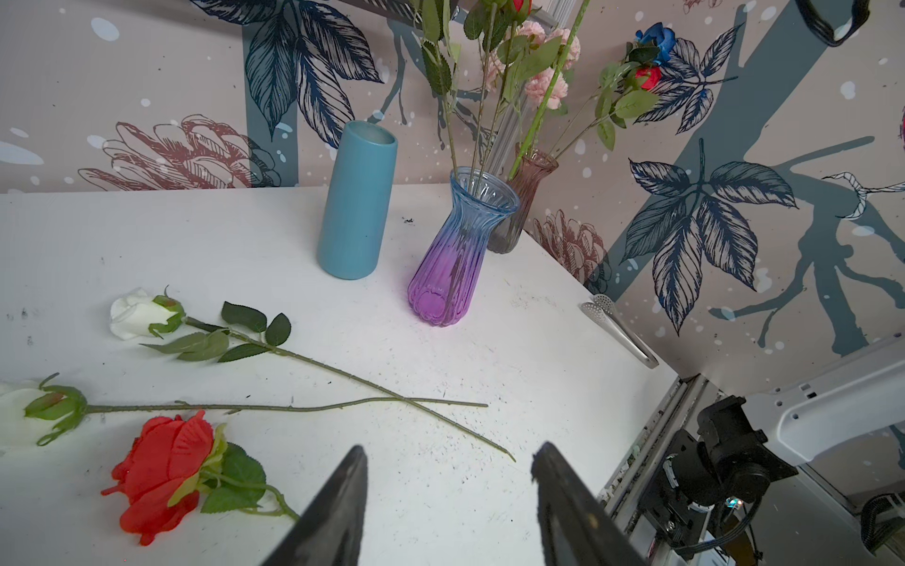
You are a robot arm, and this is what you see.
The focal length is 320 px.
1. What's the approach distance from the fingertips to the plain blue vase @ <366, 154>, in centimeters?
Roughly 37.2cm.
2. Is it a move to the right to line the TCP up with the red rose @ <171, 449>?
No.
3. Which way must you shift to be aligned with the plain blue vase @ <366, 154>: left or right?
Left.
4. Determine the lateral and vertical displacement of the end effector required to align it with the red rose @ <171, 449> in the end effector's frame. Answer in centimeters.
Left 22.5cm, then down 14.6cm.
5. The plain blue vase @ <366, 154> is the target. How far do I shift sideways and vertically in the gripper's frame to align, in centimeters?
Left 10.4cm, then up 3.5cm.
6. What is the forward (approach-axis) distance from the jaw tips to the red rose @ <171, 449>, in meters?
Roughly 0.113m.
